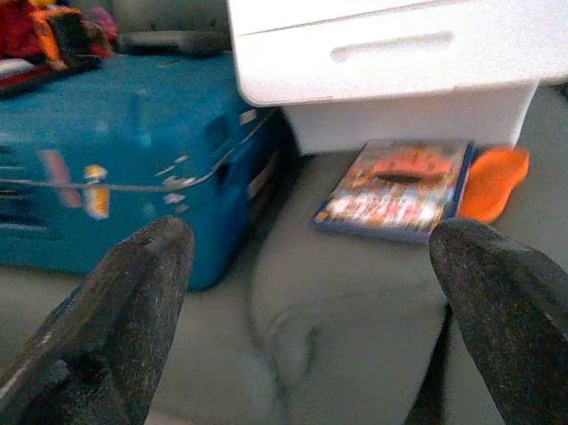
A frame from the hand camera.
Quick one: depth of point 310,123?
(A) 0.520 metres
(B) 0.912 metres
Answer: A
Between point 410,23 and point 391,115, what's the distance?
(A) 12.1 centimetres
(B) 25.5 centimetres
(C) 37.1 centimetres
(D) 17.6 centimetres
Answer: A
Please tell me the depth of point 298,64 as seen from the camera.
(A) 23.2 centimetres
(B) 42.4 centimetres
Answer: B
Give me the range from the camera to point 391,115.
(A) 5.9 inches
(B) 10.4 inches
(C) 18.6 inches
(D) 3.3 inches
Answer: C
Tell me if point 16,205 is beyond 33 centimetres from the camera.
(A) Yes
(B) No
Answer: A
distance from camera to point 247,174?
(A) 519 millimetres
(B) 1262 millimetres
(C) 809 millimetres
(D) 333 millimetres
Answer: A
